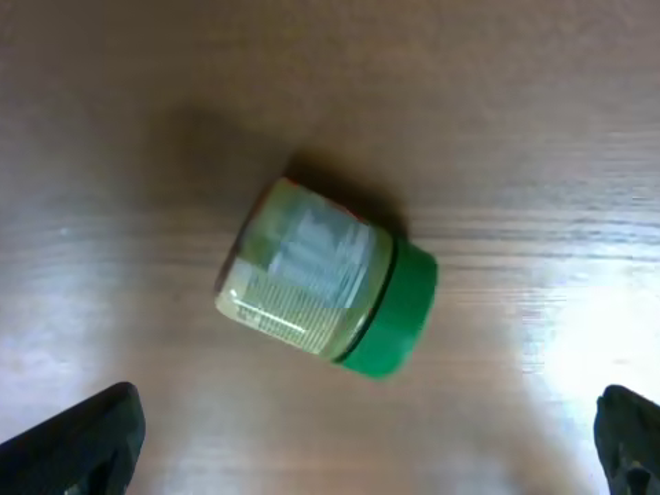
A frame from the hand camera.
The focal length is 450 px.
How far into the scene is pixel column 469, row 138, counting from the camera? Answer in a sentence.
The range from the camera to pixel column 469, row 138 is 0.205 m.

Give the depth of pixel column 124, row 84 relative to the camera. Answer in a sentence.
The camera is separated from pixel column 124, row 84 by 0.213 m.

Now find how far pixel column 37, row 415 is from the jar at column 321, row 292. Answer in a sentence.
A string stretched from the jar at column 321, row 292 to pixel column 37, row 415 would measure 0.272 m.

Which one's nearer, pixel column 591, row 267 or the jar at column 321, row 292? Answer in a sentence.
Comparing how far pixel column 591, row 267 and the jar at column 321, row 292 are from the camera, the nearer is the jar at column 321, row 292.

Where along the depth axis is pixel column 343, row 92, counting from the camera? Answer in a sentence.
The photo places pixel column 343, row 92 at a depth of 0.202 m.

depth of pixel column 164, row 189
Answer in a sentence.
Pixel column 164, row 189 has a depth from the camera of 0.236 m.

